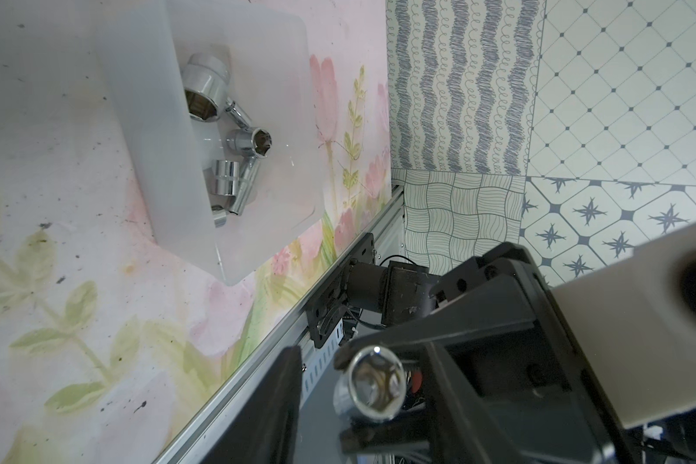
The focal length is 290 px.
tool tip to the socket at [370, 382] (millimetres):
6
